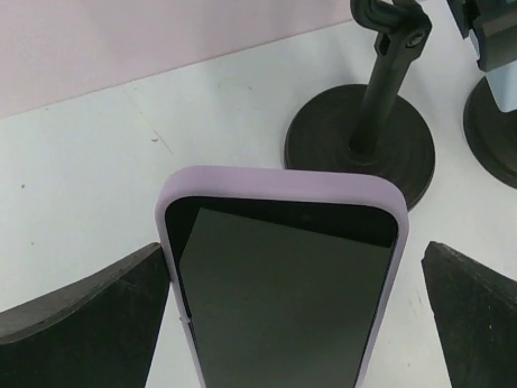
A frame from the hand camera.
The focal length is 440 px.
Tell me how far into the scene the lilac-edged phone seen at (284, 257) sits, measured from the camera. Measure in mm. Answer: It's about 143 mm away.
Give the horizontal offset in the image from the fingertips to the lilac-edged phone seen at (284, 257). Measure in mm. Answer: 4 mm to the left.
